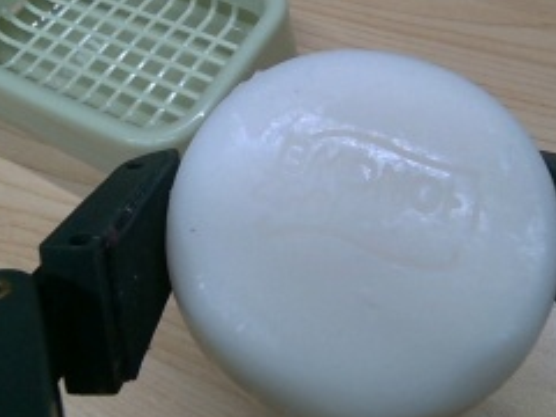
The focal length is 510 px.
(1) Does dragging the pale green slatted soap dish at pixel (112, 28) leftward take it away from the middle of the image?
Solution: Yes
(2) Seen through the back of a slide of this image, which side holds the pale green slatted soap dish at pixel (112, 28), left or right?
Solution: Right
